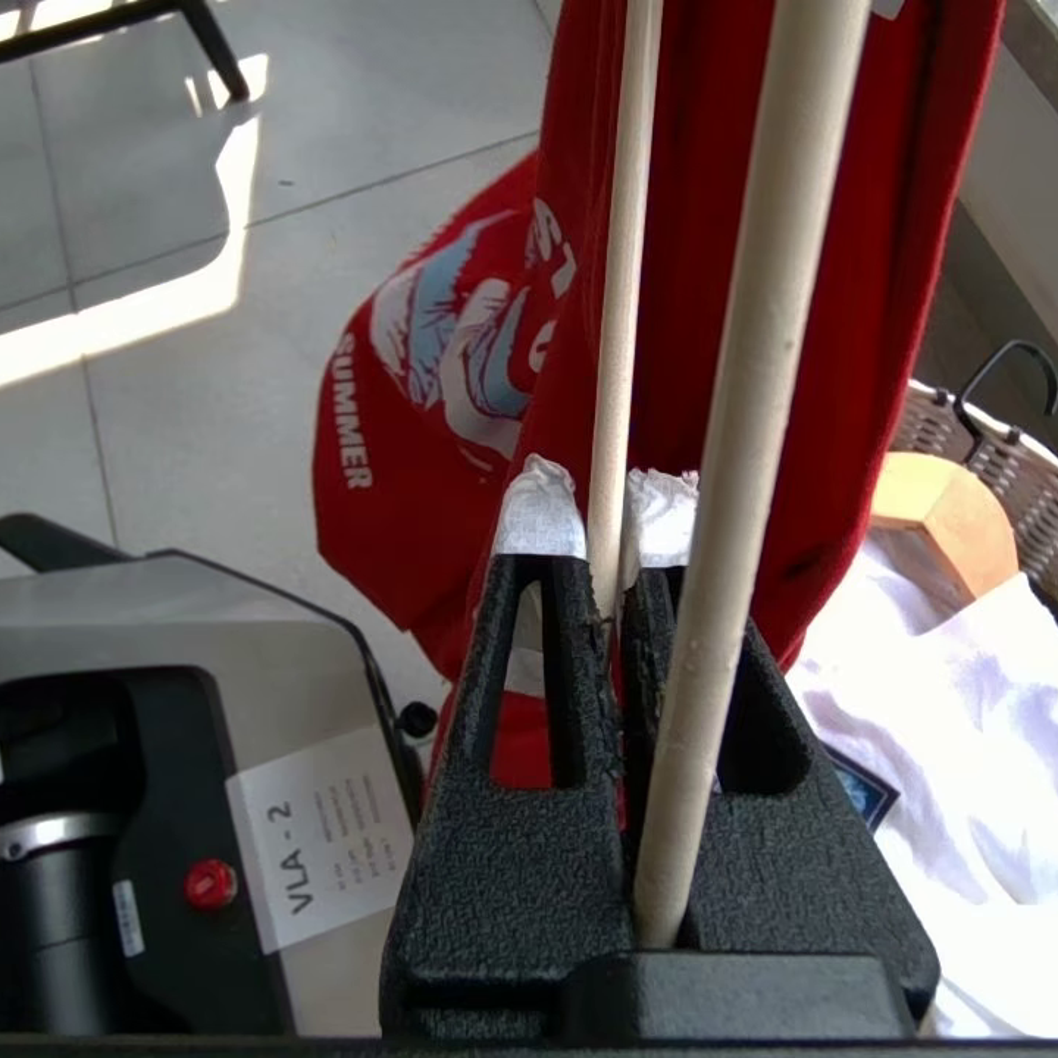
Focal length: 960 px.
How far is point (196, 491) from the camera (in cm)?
92.8
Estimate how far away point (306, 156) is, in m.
1.106
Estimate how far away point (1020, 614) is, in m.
0.463
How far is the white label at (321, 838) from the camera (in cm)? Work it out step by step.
True size ~ 10.1 cm
Edges: (295, 753), (347, 922)
Apparent size = sqrt((347 - 295)**2 + (922 - 753)**2) = 177 px
Distance = focal length * true size / apparent size = 960 * 10.1 / 177 = 54.8 cm
